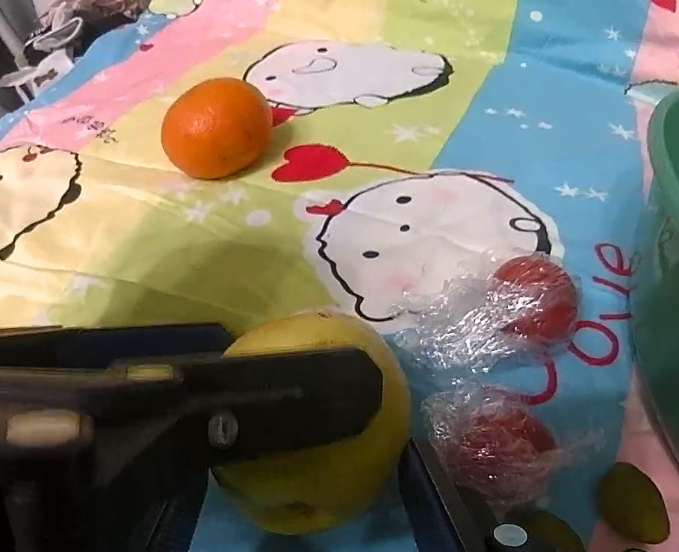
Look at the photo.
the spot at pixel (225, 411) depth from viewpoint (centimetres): 7
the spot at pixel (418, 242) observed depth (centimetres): 20
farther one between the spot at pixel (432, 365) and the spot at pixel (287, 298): spot at pixel (287, 298)
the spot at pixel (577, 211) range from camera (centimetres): 21
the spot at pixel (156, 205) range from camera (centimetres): 24
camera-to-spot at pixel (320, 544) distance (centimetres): 12
